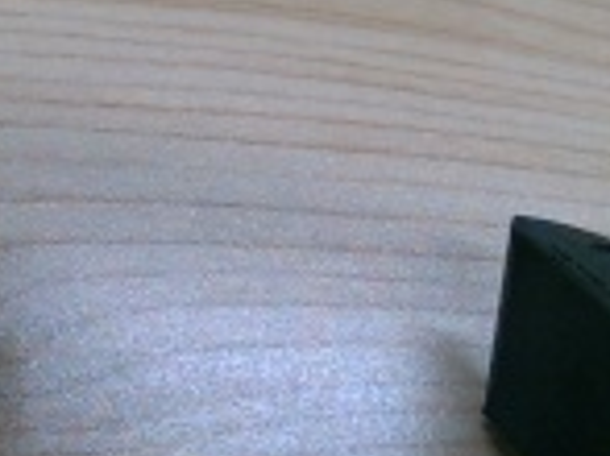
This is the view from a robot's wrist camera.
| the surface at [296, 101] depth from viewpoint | 13 cm |
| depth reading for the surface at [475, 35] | 14 cm |
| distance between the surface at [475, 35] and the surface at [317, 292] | 5 cm |
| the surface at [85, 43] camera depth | 13 cm |
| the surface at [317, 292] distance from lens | 12 cm |
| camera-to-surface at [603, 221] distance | 13 cm |
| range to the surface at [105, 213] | 12 cm |
